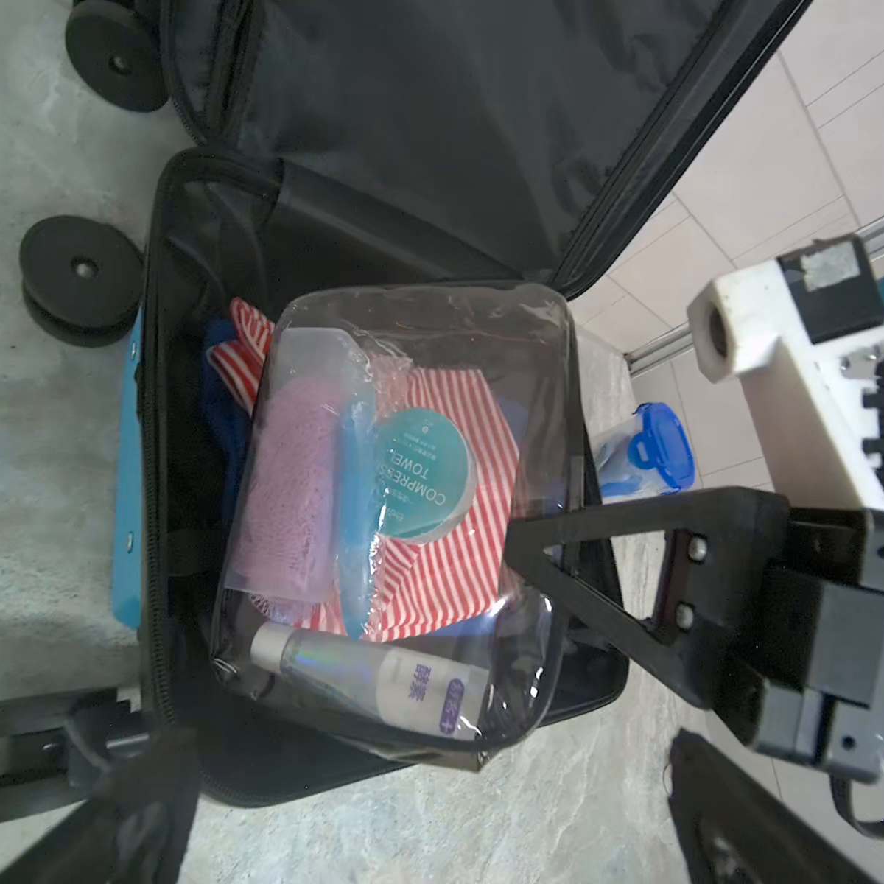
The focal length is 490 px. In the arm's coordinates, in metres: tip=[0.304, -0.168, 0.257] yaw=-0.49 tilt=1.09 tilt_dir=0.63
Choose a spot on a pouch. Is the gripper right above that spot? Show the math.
Pouch: pixel (386, 498)
Spot straight below the gripper: (126, 742)
Error right in the image ≈ 0.038 m
Error up in the image ≈ 0.082 m
Image right, in the arm's axes = (cos(yaw), sin(yaw)) = (cos(-0.49), sin(-0.49)) = (0.882, -0.471)
Image up, in the arm's axes = (-sin(yaw), cos(yaw)) = (0.471, 0.882)
Move = error right · image right + error up · image up = 0.038 · (0.882, -0.471) + 0.082 · (0.471, 0.882) = (0.072, 0.054) m
Target = tip + move = (0.304, -0.168) + (0.072, 0.054) = (0.376, -0.114) m
Length of the move = √(0.072² + 0.054²) = 0.090 m
Lined up (within 0.02 m)? 0.090 ≥ 0.02, so no
